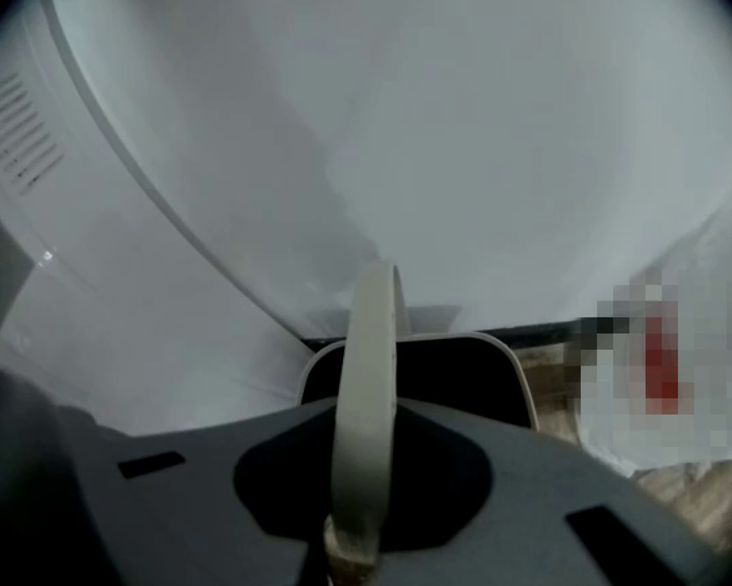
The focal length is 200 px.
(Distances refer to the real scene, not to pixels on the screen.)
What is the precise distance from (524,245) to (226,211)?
0.309 metres

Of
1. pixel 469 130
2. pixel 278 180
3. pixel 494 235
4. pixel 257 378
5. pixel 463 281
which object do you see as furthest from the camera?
pixel 257 378

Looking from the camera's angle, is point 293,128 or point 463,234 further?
point 463,234

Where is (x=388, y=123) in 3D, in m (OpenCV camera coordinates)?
(0.015, -0.114, 0.114)

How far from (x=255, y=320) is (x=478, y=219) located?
12.88 inches

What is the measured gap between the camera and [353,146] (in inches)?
5.06

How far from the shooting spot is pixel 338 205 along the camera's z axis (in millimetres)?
170

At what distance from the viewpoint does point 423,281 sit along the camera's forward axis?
242mm

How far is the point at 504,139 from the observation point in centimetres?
10.8

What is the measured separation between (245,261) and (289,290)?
0.074m

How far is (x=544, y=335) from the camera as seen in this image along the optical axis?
0.318 m

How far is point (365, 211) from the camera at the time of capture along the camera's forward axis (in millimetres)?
173

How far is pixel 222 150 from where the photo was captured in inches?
4.98

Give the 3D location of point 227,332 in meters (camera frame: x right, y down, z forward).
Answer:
(-0.190, 0.055, 0.244)

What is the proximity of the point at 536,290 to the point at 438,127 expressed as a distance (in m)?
0.246

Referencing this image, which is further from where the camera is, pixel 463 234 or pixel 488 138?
pixel 463 234

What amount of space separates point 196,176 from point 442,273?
10.84 inches

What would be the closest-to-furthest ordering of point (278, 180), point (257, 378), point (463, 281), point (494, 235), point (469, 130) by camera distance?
1. point (469, 130)
2. point (278, 180)
3. point (494, 235)
4. point (463, 281)
5. point (257, 378)

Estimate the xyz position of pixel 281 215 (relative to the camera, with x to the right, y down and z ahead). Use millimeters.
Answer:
(-81, -75, 180)

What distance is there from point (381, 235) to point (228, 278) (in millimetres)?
223

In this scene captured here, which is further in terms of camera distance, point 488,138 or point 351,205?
point 351,205

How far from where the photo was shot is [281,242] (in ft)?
0.680

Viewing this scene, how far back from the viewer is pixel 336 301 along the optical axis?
0.294 m
